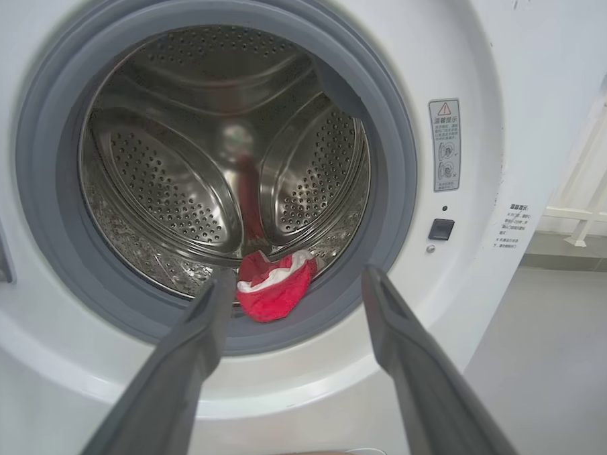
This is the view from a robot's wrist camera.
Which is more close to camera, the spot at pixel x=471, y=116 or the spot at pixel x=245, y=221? spot at pixel x=471, y=116
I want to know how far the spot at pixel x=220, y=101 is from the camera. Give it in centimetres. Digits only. 55
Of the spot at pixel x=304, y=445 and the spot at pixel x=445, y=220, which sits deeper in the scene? spot at pixel x=304, y=445
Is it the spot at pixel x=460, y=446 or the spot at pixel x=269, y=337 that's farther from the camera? spot at pixel x=269, y=337
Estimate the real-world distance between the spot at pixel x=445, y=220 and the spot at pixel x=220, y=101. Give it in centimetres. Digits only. 42
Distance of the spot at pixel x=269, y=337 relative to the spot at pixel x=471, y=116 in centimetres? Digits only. 29
